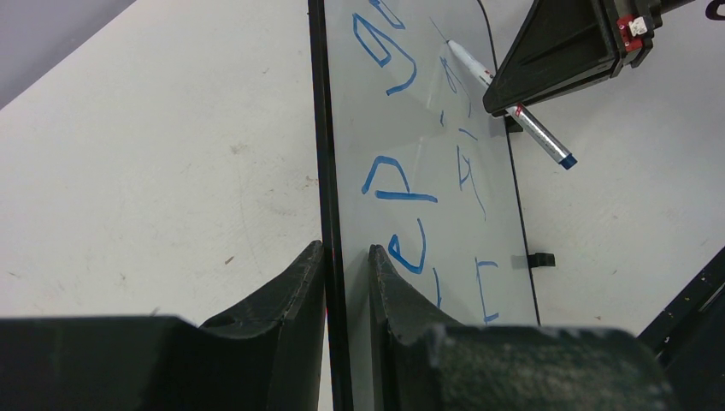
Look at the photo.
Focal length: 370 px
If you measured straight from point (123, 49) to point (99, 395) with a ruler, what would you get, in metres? 0.568
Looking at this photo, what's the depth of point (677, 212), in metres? 0.383
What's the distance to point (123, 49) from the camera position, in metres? 0.470
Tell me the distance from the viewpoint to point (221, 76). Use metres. 0.452
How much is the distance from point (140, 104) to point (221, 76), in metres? 0.107
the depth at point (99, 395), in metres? 0.030
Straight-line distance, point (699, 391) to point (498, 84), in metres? 0.359
